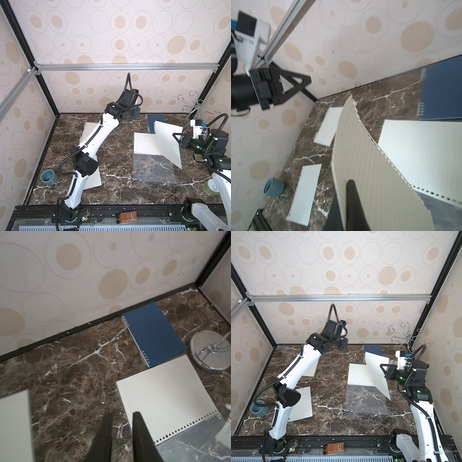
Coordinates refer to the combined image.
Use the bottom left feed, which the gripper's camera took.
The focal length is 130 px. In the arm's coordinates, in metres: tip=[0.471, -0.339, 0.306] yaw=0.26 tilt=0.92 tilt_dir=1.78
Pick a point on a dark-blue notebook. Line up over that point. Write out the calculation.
Dark-blue notebook: pixel (152, 333)
Spot straight below the gripper: (116, 415)
Offset right in the picture ≈ 0.126 m
Offset up in the picture ≈ 0.244 m
Picture right, in the arm's axes = (cos(yaw), sin(yaw)) = (cos(0.26), sin(0.26)) = (0.966, 0.257)
Picture up, in the arm's axes = (-sin(yaw), cos(yaw)) = (-0.257, 0.966)
Move = offset right × picture right + offset up × picture up = 0.126 × (0.966, 0.257) + 0.244 × (-0.257, 0.966) = (0.059, 0.268) m
New position = tip + move = (0.471, -0.339) + (0.059, 0.268) = (0.530, -0.071) m
Length of the move = √(0.059² + 0.268²) = 0.274 m
Lined up already (within 0.02 m)? 0.274 ≥ 0.02, so no
